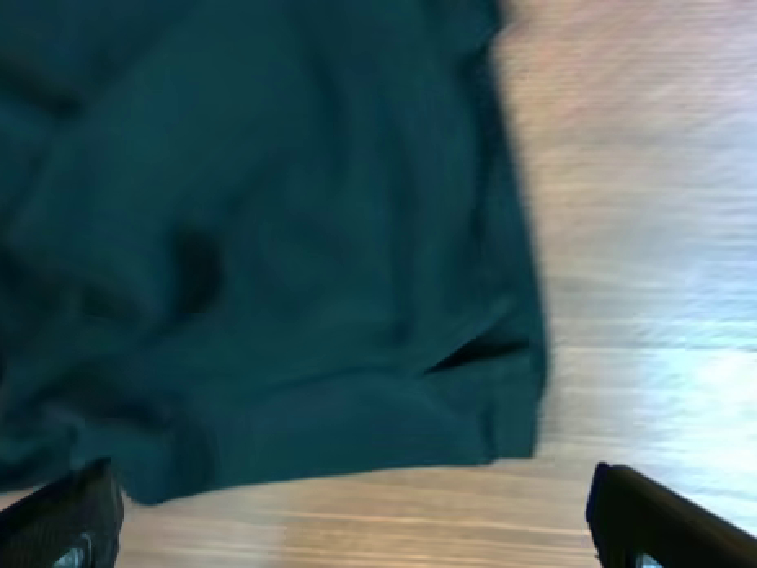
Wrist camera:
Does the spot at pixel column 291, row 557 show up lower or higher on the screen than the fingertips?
lower
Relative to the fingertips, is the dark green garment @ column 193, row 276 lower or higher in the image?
higher
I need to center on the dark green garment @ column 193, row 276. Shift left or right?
left
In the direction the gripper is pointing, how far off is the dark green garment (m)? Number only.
0.122
